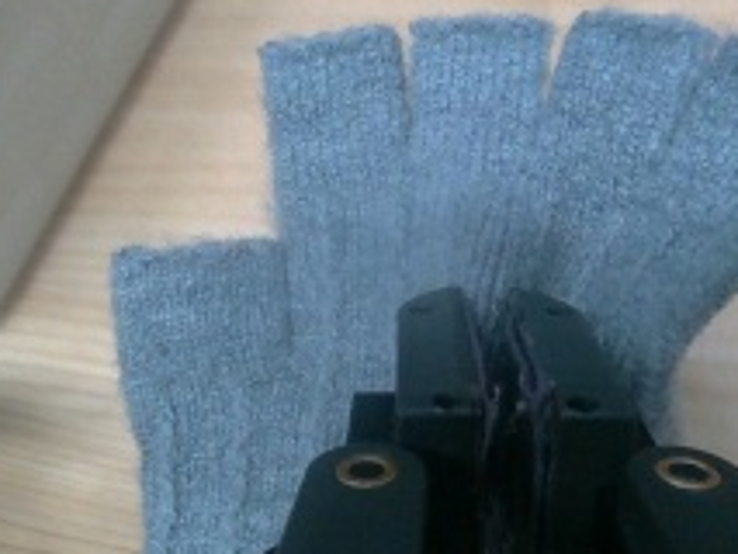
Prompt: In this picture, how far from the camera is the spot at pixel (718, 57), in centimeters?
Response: The depth is 9.8 cm.

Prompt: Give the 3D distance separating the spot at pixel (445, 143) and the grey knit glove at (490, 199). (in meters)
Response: I get 0.011 m.

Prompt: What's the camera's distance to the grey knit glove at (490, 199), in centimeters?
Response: That's 10.2 cm.

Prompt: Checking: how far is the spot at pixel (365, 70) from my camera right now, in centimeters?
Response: It's roughly 11.5 cm from the lens.

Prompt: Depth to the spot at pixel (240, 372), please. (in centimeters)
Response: Depth: 10.6 cm.

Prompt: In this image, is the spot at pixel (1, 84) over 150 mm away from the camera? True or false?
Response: true

